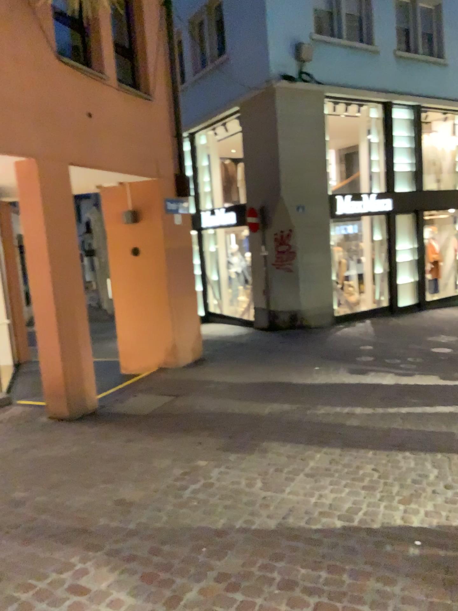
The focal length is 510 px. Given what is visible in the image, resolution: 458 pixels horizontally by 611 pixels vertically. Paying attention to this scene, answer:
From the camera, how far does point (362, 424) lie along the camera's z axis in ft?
15.0

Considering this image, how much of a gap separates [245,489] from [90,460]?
4.34 feet

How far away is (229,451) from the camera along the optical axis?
4.09 meters

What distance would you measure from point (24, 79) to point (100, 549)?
4.06 m

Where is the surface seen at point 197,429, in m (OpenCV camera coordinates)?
(-0.27, 1.19, 4.65)

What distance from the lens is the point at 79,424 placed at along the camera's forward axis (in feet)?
15.9

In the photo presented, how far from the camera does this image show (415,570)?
243 centimetres

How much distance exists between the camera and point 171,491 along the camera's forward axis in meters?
3.37

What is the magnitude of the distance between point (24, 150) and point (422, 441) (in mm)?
4274

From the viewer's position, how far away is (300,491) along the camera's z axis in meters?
3.32

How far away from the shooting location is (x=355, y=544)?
2670 mm

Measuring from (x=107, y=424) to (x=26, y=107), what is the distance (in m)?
3.04

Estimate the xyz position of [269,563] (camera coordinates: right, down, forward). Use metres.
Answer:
(0.21, 1.32, 2.54)

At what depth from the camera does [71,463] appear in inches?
154

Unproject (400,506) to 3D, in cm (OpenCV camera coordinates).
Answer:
(104, 125, 307)

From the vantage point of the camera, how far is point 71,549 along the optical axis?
8.91 ft
